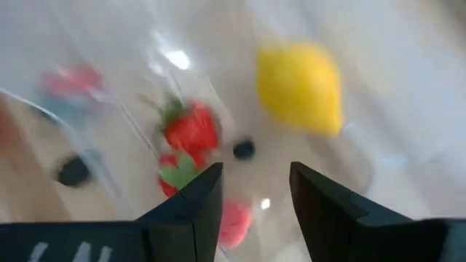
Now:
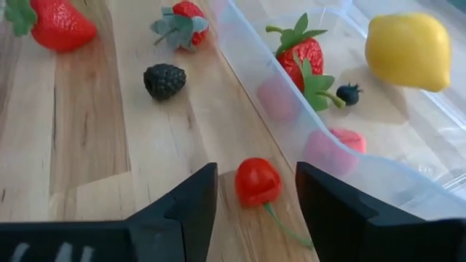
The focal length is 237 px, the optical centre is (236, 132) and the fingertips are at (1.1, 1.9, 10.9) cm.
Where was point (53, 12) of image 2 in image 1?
out of view
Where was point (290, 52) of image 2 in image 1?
[173, 130]
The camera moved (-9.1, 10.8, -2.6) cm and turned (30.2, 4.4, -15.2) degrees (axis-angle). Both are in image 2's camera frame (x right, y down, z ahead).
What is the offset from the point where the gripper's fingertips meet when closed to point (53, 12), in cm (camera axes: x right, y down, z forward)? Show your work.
Match in image 1: out of view, so can't triangulate
Estimated depth ≈ 16.0 cm
Right of the camera ≈ -12.5 cm
Down from the camera ≈ -8.2 cm
Offset = (right, down, depth) - fingertips = (-12.5, -8.2, 16.0) - (1.1, 1.9, 10.9) = (-13.6, -10.1, 5.1) cm
Would the fingertips close on that exact spot? no
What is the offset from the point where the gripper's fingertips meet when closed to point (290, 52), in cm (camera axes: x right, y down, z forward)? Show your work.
Match in image 1: (173, 130)
Lens distortion: small
Corrected for the turn = (173, 130) rotated by (-30.2, -4.4, 15.2) degrees = (128, 244)
Shift in y = 244 - 52 = 192 px
Pixels from centre = 244 - 132 = 112 px
Depth = (focal length · move down - pixels from centre · move ahead) / shift = (237 · 10.8 - 112 · (-2.6)) / 192 = (2559.6 - (-291.2)) / 192 = 2850.8 / 192 = 14.8 cm
Right of the camera = (x - centre x) · depth / focal length = (290 - 236) · 14.8 / 237 = 3.4 cm
Down from the camera = (y - centre y) · depth / focal length = (52 - 132) · 14.8 / 237 = -5.0 cm
Offset = (right, down, depth) - fingertips = (3.4, -5.0, 14.8) - (1.1, 1.9, 10.9) = (2.3, -6.9, 3.9) cm
Would the fingertips close on that exact spot? no
